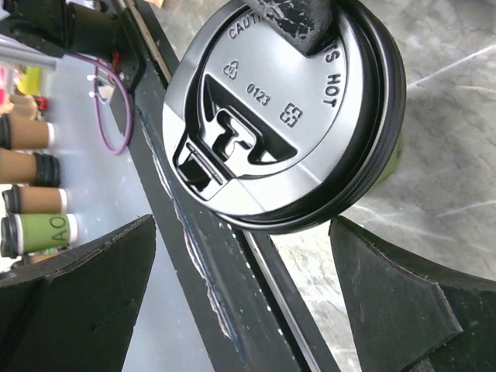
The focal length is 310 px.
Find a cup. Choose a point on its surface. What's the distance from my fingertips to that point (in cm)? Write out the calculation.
Where the fingertips would meet: pixel (242, 222), depth ≈ 14.9 cm
Cup: pixel (26, 232), depth ≈ 56.8 cm
Ahead = object depth − fingertip depth = 56.8 − 14.9 = 41.9 cm
Right of the fingertips ≈ -42.2 cm
Down from the fingertips ≈ 7.3 cm
Total distance = √(ahead² + right² + down²) = √(41.9² + (-42.2)² + 7.3²) = 59.9 cm
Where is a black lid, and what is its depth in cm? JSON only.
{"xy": [12, 242], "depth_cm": 55.3}
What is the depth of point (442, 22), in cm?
16.7
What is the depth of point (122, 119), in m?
0.451
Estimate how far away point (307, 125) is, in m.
0.092
